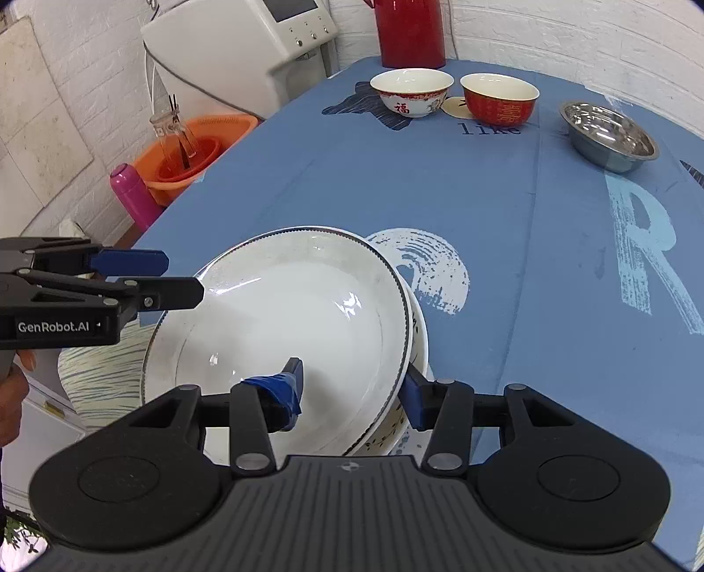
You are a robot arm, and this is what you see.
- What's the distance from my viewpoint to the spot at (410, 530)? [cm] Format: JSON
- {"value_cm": 4.0}
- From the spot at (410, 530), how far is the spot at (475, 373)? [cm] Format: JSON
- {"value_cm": 17.2}
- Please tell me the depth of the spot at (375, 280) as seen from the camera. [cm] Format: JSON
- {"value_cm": 15.4}
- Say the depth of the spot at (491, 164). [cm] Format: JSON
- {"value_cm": 31.8}
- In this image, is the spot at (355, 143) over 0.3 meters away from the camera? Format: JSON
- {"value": true}
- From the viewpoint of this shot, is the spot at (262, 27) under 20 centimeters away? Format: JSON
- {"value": false}
